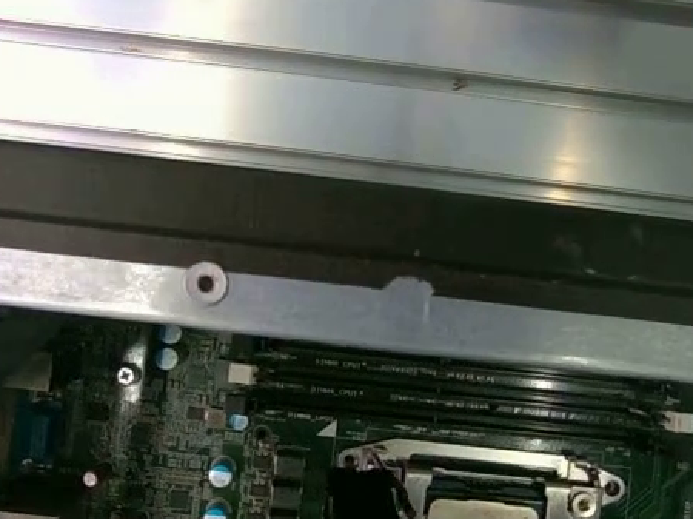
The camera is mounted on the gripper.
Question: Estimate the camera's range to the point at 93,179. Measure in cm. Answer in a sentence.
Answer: It's 6.7 centimeters away.

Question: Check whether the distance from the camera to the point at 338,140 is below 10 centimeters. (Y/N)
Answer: N

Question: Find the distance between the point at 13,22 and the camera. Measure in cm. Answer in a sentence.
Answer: That's 23.6 centimeters.

